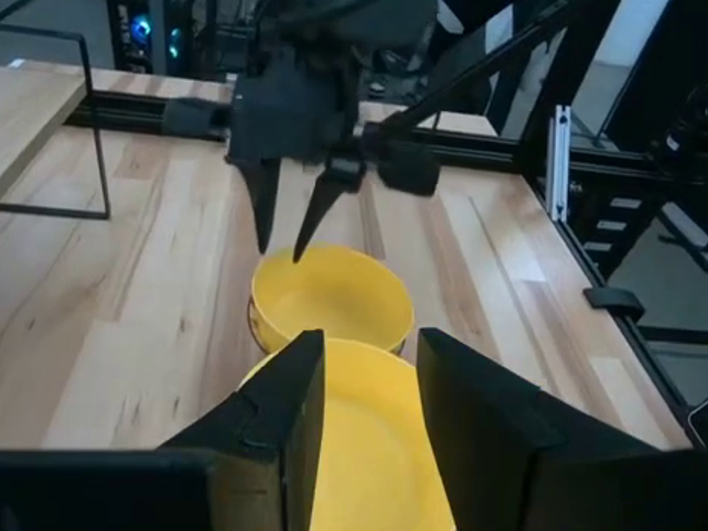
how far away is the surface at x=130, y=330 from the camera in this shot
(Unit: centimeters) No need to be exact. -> 39 cm
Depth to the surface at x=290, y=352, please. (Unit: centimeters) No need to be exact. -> 9 cm
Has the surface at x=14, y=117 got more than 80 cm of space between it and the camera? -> No
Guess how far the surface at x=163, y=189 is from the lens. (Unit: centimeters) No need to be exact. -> 55 cm
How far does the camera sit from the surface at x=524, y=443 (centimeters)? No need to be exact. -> 6 cm
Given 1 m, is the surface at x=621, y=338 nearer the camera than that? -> Yes
